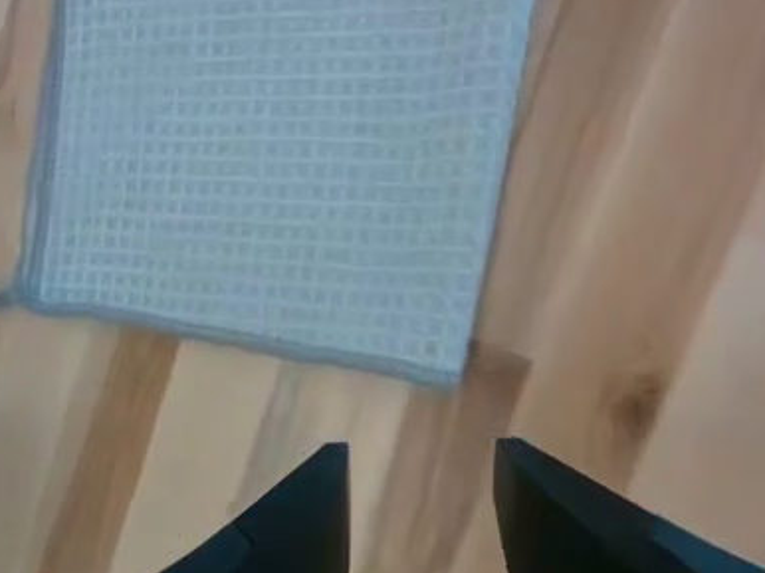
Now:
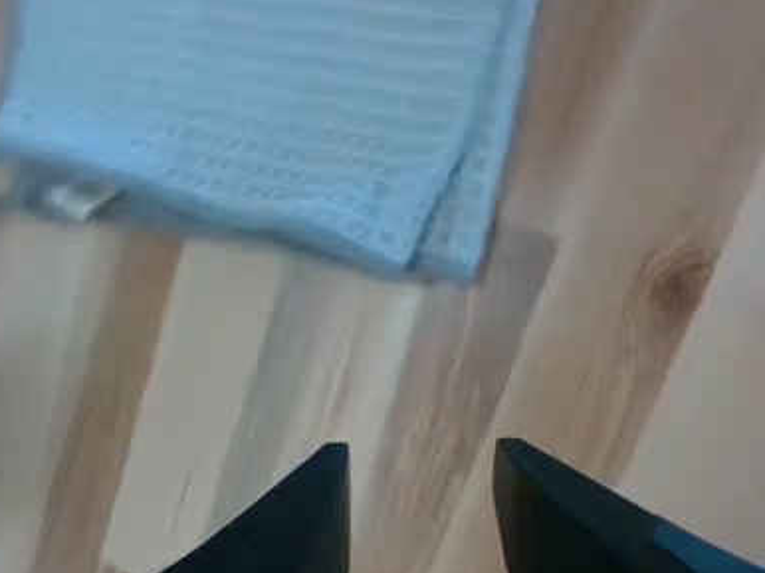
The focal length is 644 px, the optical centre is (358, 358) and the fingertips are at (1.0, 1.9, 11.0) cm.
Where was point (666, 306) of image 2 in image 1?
[627, 426]
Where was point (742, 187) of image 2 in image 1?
[692, 321]
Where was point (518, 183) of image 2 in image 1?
[493, 313]
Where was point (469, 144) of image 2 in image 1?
[450, 269]
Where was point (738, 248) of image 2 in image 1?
[692, 369]
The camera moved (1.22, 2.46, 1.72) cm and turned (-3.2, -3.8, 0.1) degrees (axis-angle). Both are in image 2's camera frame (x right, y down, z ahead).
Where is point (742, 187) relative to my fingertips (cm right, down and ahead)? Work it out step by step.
In image 1: (692, 321)
Lens distortion: small
Without the rotation = (692, 321) rotated by (3.2, 3.8, -0.1) degrees = (750, 282)
Disparity in y = 282 − 187 = 95 px
Pixels from centre = 282 − 358 = -76 px
Depth = (focal length × move down − pixels from centre × move ahead) ÷ disparity = (644 × 2.46 − (-76) × 1.72) ÷ 95 = (1584.24 − (-130.72)) ÷ 95 = 1714.96 ÷ 95 = 18.1 cm
Right of the camera = (x − centre x) × depth ÷ focal length = (742 − 358) × 18.1 ÷ 644 = 10.8 cm
Down from the camera = (y − centre y) × depth ÷ focal length = (187 − 358) × 18.1 ÷ 644 = -4.8 cm
From the fingertips = (right, down, depth) − fingertips = (10.8, -4.8, 18.1) − (1.0, 1.9, 11.0) = (9.8, -6.7, 7.1) cm
Between the fingers? no
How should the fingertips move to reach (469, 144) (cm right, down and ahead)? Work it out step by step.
In image 1: (450, 269)
Lens distortion: small
Without the rotation = (450, 269) rotated by (3.2, 3.8, -0.1) degrees = (495, 231)
Disparity in y = 231 − 144 = 87 px
Pixels from centre = 231 − 358 = -127 px
Depth = (focal length × move down − pixels from centre × move ahead) ÷ disparity = (644 × 2.46 − (-127) × 1.72) ÷ 87 = (1584.24 − (-218.44)) ÷ 87 = 1802.68 ÷ 87 = 20.7 cm
Right of the camera = (x − centre x) × depth ÷ focal length = (469 − 358) × 20.7 ÷ 644 = 3.6 cm
Down from the camera = (y − centre y) × depth ÷ focal length = (144 − 358) × 20.7 ÷ 644 = -6.9 cm
From the fingertips = (right, down, depth) − fingertips = (3.6, -6.9, 20.7) − (1.0, 1.9, 11.0) = (2.6, -8.8, 9.7) cm
Between the fingers? no
